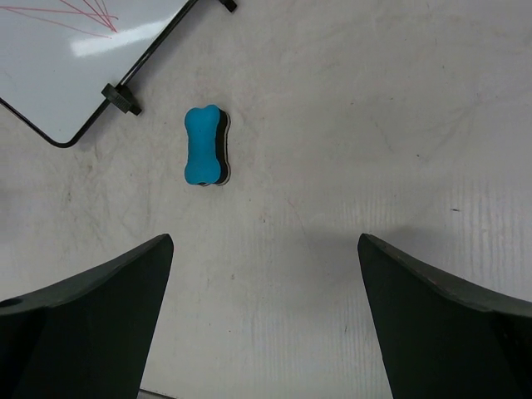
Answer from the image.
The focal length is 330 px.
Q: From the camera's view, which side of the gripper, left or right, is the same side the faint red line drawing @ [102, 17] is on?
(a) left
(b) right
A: (a) left
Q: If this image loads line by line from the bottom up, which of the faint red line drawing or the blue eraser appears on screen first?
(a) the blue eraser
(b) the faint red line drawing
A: (a) the blue eraser
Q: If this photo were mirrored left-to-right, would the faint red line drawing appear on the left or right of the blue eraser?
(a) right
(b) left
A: (a) right
